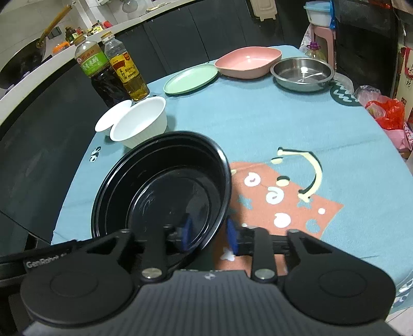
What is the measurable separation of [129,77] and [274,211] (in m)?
0.45

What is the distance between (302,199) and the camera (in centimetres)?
17.4

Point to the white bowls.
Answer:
(140, 124)

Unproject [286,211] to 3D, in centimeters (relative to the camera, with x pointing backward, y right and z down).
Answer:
(-17.2, 7.6, 3.9)

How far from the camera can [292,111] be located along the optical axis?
10.03 inches

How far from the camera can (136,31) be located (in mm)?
1010

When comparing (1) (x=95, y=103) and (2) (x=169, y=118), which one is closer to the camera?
(2) (x=169, y=118)

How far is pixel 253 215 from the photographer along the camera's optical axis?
0.598 ft

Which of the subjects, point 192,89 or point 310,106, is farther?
point 192,89

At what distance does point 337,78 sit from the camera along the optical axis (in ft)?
2.51

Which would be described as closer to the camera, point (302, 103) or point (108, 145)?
point (302, 103)

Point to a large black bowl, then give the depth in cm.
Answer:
[167, 197], 19.7 cm

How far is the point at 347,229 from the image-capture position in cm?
13.7

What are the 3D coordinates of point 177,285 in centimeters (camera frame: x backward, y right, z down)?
(-5.0, -0.9, 3.5)

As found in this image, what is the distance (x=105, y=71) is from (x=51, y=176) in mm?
311

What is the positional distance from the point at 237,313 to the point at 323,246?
52 mm

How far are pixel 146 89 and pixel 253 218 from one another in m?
0.44

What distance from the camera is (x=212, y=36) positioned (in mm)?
1236

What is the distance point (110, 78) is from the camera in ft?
1.38
